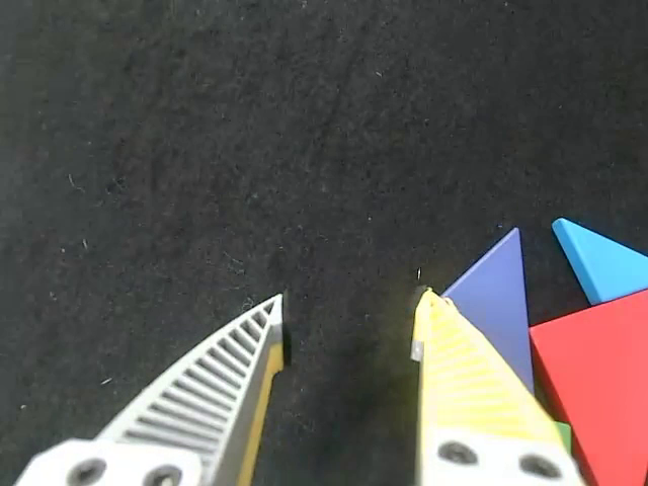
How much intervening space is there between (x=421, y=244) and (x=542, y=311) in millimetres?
50

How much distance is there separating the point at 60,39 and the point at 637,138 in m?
0.259

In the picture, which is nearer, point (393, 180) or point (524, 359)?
point (524, 359)

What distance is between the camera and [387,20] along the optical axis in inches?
8.50

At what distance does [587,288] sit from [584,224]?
28mm

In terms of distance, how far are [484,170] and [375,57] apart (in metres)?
0.071

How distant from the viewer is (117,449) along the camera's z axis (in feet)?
0.241

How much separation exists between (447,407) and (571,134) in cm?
15.6

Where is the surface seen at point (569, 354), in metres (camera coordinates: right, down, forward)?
(0.087, 0.040, 0.158)

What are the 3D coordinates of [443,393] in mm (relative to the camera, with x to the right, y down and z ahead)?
(26, 32, 94)

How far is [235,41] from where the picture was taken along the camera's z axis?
0.212 m

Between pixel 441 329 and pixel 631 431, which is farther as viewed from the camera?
pixel 631 431

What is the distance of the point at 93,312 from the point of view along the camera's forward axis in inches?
6.66

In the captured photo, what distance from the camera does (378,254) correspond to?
0.178 meters

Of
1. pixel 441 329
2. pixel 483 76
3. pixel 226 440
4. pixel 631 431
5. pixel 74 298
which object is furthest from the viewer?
pixel 483 76

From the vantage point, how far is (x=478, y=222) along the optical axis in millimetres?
183

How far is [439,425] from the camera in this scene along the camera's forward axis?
0.085 meters

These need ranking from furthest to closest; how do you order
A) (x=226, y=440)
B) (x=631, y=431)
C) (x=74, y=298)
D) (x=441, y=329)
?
(x=74, y=298) → (x=631, y=431) → (x=441, y=329) → (x=226, y=440)

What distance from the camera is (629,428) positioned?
15.0cm

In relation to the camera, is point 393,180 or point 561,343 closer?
point 561,343

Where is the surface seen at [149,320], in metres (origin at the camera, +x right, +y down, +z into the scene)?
(-0.060, 0.030, 0.168)

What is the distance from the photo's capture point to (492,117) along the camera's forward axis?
199mm
